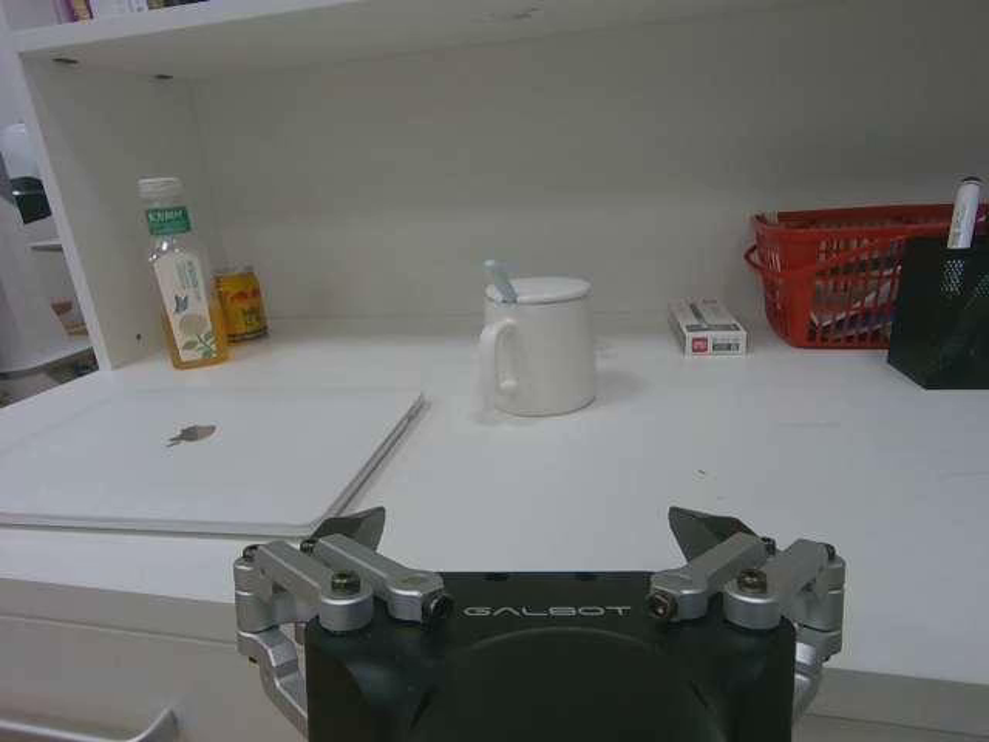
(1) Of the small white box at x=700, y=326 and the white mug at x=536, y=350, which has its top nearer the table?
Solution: The small white box.
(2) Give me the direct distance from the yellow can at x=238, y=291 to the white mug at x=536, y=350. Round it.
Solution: 0.45 metres.
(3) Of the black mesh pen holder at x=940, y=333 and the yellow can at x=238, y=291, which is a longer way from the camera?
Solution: The yellow can.
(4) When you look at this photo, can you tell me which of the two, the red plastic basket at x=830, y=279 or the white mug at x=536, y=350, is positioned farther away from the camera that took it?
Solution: The red plastic basket.
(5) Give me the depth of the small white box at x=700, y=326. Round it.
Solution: 0.61 metres.
